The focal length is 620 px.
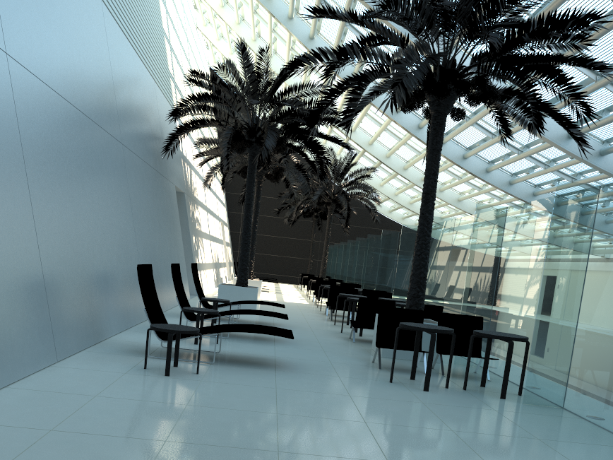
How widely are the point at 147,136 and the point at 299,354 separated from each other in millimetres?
7602

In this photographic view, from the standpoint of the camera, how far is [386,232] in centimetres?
1869

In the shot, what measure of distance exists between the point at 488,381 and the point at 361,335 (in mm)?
4416

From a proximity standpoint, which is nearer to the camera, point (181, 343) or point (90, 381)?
point (90, 381)

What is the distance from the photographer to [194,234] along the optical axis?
21.1m

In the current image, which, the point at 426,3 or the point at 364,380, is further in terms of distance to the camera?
the point at 426,3

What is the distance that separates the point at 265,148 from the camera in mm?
14586

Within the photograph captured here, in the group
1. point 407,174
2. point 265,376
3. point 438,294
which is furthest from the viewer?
point 407,174

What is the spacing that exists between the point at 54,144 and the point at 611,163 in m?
14.1

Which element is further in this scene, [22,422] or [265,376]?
[265,376]

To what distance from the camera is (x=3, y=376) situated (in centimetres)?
532

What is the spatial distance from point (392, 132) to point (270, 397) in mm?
20753

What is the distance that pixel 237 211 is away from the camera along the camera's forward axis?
4083 cm

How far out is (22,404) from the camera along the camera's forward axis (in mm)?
4812

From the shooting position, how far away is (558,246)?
24.0 feet

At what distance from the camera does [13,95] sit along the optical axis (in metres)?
6.77

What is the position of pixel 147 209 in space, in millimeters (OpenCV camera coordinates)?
(-3384, -419, 13377)

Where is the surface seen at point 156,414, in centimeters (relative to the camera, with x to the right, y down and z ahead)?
(-126, 153, 495)

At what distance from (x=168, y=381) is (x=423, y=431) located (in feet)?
8.88

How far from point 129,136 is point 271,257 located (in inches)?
1121

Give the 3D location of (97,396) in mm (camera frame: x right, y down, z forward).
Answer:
(-1883, 1479, 5331)

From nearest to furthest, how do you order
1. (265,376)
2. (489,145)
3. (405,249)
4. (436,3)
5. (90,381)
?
(90,381), (265,376), (436,3), (405,249), (489,145)

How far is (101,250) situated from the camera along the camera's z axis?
30.2 feet
